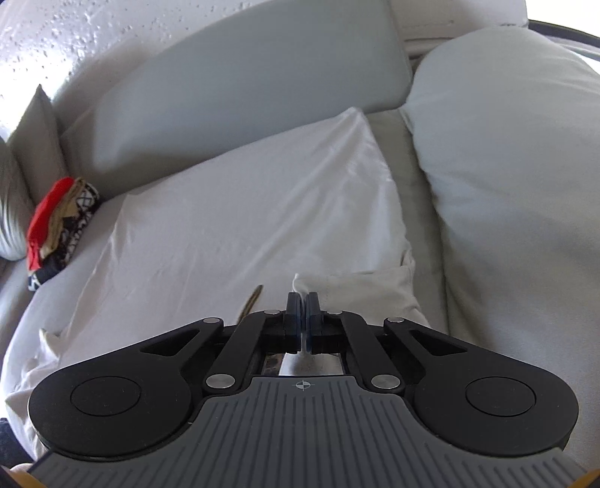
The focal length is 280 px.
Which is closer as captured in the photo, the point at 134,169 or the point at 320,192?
the point at 320,192

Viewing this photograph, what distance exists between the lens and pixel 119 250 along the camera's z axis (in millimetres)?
359

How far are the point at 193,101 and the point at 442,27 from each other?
1.734ft

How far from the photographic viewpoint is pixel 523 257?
0.443 feet

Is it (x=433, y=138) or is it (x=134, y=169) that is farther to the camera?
(x=134, y=169)

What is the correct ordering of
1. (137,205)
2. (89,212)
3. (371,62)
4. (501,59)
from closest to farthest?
(501,59) → (371,62) → (137,205) → (89,212)

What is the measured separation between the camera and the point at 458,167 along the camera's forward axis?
221 millimetres

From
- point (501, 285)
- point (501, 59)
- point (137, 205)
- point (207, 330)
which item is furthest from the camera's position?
point (137, 205)

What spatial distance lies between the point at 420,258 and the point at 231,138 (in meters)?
0.39

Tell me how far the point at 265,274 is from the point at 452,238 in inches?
6.24

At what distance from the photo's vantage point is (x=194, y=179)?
414 mm

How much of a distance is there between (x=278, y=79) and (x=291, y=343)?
43.3 centimetres

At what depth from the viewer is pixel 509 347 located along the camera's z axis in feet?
0.40

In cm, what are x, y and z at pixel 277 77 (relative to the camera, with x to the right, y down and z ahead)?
(-4.9, -26.3, 40.3)

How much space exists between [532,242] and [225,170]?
386 millimetres

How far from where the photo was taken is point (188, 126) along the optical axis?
474 millimetres

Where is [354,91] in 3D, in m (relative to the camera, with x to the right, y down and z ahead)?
(0.073, -0.227, 0.386)

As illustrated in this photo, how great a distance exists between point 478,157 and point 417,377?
212 mm

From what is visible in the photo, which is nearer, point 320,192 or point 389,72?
point 320,192

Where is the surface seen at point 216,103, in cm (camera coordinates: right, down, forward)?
(-16.4, -24.2, 44.3)

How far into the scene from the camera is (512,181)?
0.16 metres

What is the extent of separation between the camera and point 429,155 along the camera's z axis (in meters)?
0.27

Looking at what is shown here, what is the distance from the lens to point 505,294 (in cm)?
13.8
